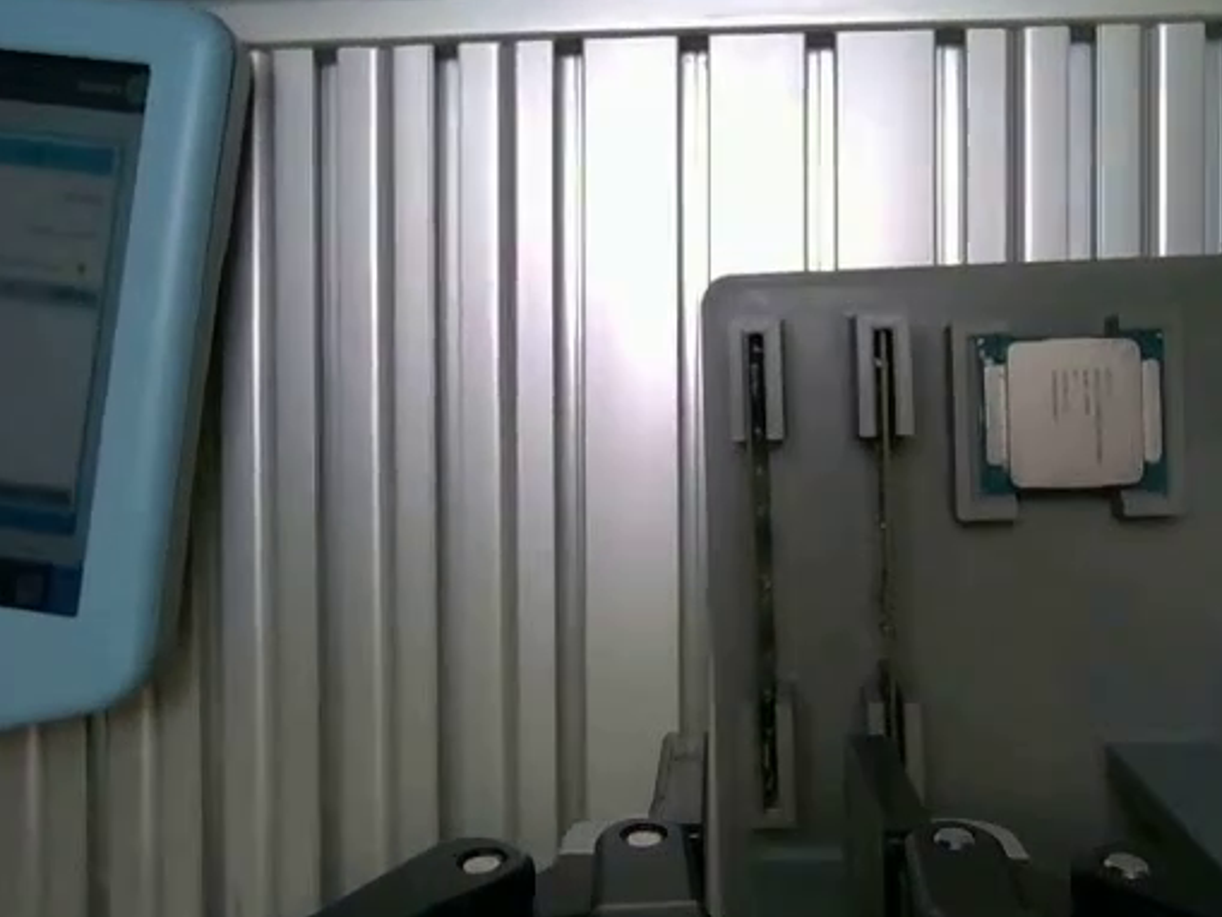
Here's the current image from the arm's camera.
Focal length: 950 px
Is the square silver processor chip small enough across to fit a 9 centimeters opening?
Yes.
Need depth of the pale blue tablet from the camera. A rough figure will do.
27 centimeters.
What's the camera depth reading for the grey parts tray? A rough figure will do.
28 centimeters.
